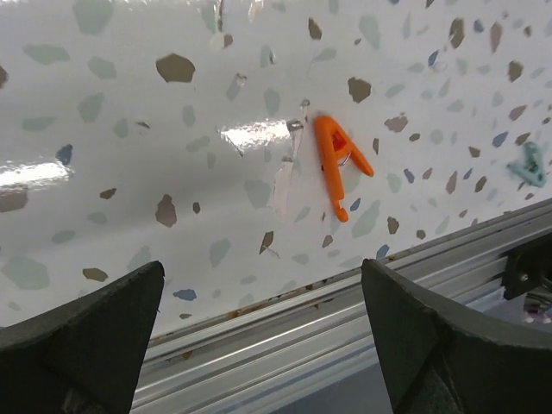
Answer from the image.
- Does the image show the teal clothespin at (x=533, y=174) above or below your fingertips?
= above
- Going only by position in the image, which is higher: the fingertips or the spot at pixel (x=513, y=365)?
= the fingertips
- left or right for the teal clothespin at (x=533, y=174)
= right
